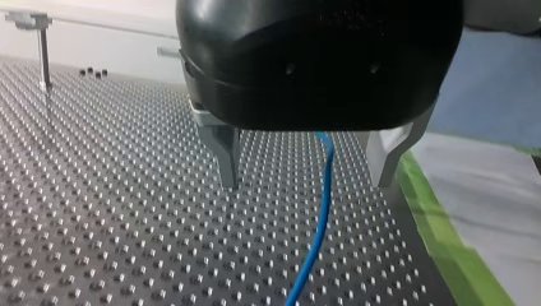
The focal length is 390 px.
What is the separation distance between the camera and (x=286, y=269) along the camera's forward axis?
11.67 inches

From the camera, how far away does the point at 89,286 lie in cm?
25.0

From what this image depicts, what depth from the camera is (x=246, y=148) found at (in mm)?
513

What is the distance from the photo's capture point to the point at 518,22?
43.13 inches

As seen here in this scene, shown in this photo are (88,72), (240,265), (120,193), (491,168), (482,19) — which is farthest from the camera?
(482,19)

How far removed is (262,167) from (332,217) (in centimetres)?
12.2

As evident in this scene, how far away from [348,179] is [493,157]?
35.3 centimetres

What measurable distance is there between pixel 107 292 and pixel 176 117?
373mm

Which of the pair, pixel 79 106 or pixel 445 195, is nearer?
pixel 445 195

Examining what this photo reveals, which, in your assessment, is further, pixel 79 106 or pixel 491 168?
pixel 491 168

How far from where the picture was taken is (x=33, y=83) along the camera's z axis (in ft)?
2.067

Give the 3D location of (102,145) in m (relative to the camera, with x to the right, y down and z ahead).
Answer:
(-0.199, -0.022, 0.450)

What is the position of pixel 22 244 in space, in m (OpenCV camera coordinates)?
(-0.182, 0.057, 0.279)

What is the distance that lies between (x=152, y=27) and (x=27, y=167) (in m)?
0.961

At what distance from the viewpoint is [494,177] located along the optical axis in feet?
1.928

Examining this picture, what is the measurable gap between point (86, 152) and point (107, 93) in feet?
0.811

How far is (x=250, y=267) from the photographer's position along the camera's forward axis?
0.961 feet

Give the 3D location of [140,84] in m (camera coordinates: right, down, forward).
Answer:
(-0.249, -0.149, 0.723)

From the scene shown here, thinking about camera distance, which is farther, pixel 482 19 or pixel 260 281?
pixel 482 19

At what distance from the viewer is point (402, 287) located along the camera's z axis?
0.981 feet

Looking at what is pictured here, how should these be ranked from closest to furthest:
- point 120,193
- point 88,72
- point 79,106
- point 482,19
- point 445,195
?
point 120,193, point 445,195, point 79,106, point 88,72, point 482,19

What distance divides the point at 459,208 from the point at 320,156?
18.3 cm

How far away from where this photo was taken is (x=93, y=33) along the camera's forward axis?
1185 millimetres
